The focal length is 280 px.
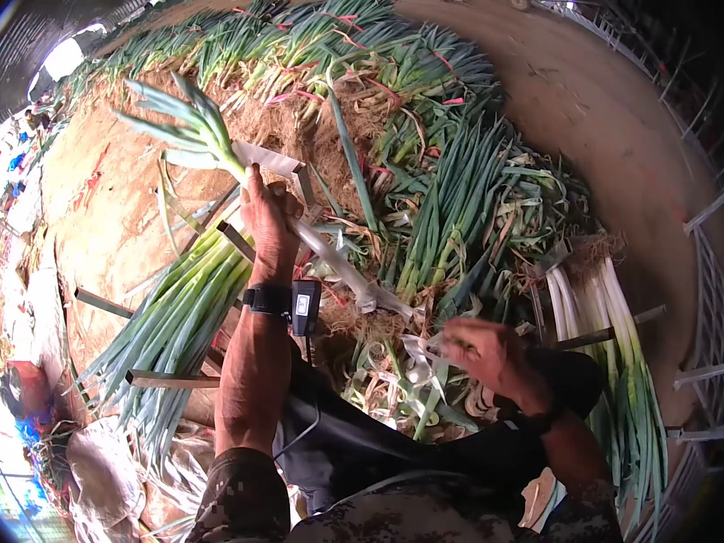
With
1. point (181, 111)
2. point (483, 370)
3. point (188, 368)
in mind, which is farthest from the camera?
point (188, 368)

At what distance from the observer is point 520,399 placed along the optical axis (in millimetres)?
275

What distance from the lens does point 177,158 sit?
0.42 meters

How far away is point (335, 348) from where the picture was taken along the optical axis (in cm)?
83.1

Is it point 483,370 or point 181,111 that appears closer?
point 483,370

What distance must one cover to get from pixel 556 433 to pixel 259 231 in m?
0.47

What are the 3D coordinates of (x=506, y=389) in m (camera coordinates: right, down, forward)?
(0.179, 0.144, 0.286)

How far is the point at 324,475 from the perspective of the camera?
351 mm

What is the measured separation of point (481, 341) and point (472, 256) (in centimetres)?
59.6

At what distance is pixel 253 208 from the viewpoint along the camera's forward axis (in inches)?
13.59

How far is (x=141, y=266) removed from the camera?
3.173ft

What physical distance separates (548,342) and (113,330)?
5.520 ft

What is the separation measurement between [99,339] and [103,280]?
12.38 inches

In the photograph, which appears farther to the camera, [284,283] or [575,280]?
[575,280]

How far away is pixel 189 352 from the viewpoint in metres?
0.54

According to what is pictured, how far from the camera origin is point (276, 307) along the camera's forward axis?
328 mm

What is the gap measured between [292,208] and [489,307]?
0.70 m

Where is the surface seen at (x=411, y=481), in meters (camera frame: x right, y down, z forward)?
(0.085, 0.339, 0.349)

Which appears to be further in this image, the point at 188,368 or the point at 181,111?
the point at 188,368

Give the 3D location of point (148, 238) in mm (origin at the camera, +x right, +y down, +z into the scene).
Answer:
(-1008, -158, 1022)

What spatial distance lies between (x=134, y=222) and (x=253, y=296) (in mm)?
1318

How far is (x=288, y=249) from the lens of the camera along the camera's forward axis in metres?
0.36

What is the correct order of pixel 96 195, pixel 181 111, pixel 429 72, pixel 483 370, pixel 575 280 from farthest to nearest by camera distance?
pixel 96 195 > pixel 429 72 > pixel 575 280 > pixel 181 111 > pixel 483 370
